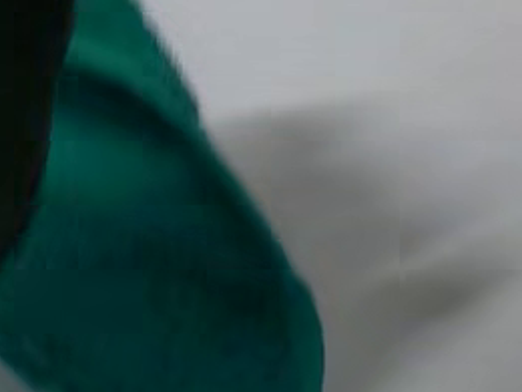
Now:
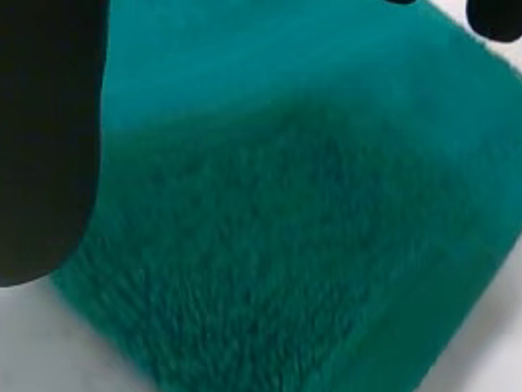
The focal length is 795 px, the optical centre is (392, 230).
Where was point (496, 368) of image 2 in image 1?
out of view
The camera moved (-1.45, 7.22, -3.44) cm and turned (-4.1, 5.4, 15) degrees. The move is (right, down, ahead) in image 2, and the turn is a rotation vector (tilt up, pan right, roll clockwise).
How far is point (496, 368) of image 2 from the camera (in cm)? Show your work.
Match in image 1: out of view, so can't triangulate
Depth ≈ 20.8 cm
